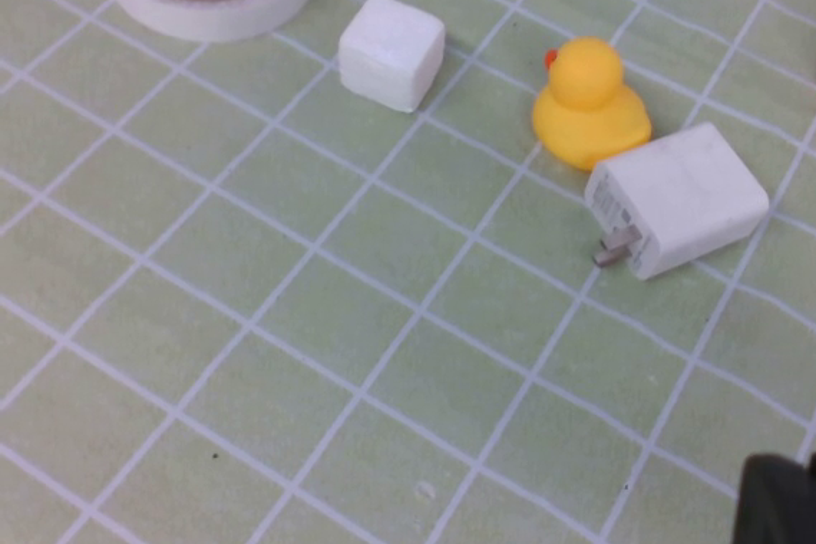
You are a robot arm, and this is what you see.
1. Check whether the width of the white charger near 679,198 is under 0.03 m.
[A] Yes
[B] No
[B] No
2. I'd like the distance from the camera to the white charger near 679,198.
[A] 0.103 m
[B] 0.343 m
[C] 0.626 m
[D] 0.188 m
[B] 0.343 m
